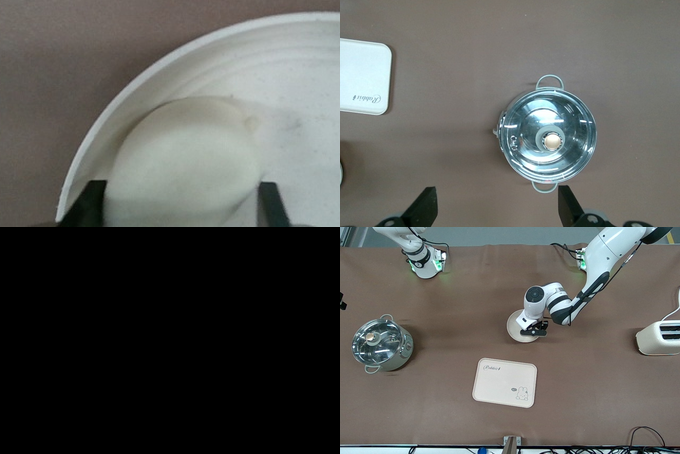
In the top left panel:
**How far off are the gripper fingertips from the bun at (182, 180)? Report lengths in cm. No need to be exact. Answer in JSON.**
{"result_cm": 3}

